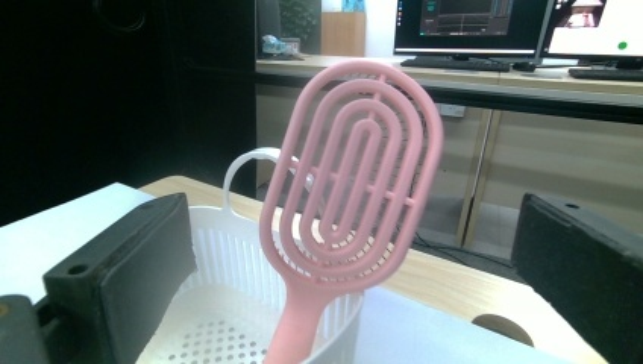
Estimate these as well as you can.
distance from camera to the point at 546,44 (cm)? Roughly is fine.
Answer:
Around 128 centimetres
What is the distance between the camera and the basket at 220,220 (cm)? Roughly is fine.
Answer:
Around 24 centimetres
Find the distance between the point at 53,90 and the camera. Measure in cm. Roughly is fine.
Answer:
Around 113 centimetres
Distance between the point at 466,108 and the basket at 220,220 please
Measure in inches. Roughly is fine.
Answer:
Around 47 inches
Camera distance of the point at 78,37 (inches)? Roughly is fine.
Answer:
Around 46 inches
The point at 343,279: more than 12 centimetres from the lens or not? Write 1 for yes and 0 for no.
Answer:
1
